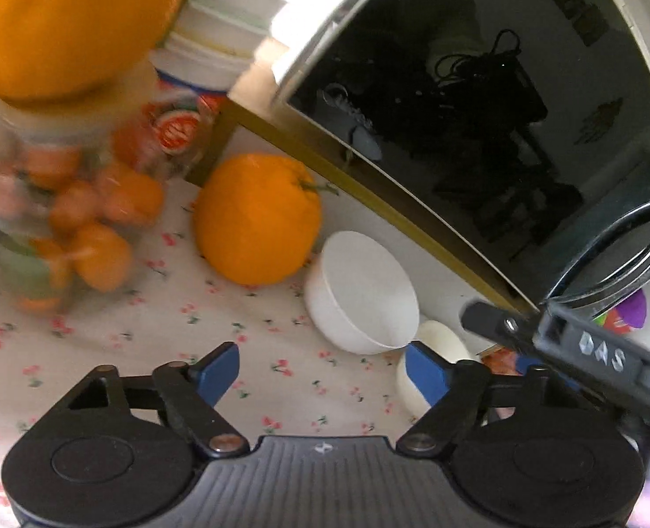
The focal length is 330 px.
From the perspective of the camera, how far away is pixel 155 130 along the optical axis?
0.179m

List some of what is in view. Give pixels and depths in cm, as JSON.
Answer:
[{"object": "cherry-print tablecloth", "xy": [246, 323], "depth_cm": 22.0}]

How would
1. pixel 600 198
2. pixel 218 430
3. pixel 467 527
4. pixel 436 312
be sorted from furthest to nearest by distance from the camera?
pixel 436 312, pixel 600 198, pixel 218 430, pixel 467 527

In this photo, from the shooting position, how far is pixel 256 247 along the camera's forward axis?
7.81 inches

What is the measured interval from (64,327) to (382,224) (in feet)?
0.887

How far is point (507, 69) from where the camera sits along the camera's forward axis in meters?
0.160

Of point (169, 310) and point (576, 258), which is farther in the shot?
point (576, 258)

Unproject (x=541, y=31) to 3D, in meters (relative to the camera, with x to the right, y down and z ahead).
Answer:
(0.138, -0.149, 0.135)

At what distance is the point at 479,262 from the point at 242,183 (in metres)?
0.281

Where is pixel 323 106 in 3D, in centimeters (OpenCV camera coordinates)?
(-0.1, -9.9, 19.0)

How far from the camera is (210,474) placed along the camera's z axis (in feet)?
0.158

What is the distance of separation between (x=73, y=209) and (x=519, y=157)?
28.0 centimetres

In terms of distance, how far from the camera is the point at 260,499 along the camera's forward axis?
0.141 ft

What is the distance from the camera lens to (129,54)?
0.272 ft

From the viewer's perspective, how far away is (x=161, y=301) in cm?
18.5

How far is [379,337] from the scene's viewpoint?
23.7 cm

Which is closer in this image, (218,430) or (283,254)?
(218,430)

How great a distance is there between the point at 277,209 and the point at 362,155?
7.1 centimetres
